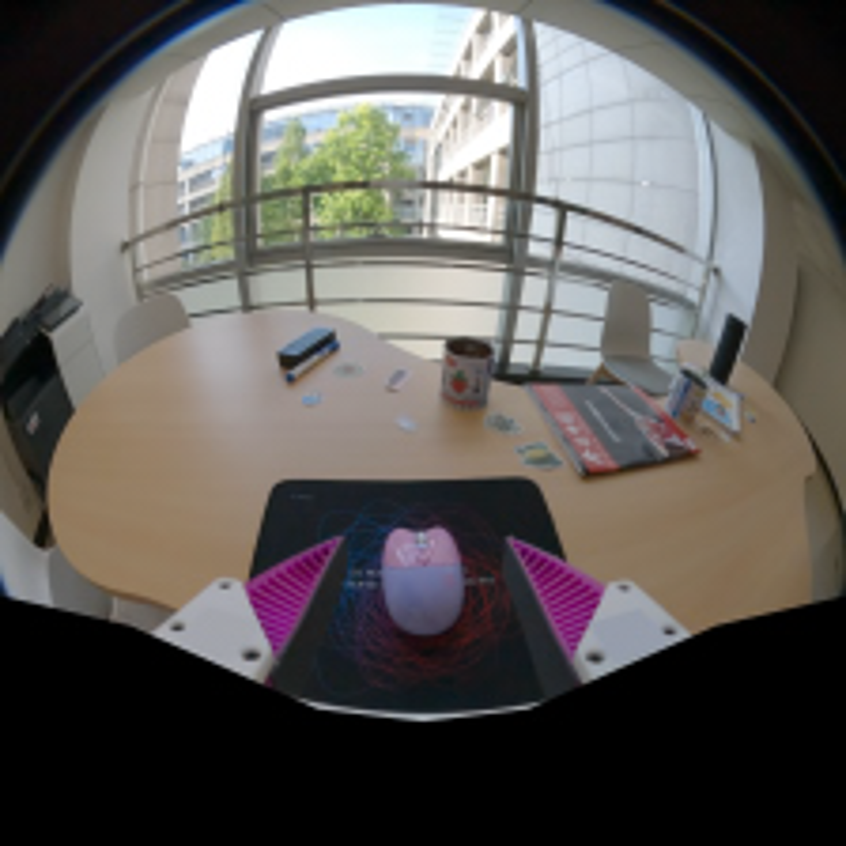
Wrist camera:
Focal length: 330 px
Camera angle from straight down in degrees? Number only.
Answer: 53
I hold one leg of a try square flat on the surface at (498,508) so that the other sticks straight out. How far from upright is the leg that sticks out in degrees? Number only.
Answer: 1
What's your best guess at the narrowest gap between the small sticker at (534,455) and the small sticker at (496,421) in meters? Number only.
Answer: 0.03
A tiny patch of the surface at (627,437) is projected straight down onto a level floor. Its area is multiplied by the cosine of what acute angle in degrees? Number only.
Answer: 1
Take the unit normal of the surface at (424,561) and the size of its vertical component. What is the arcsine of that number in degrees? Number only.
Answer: 72
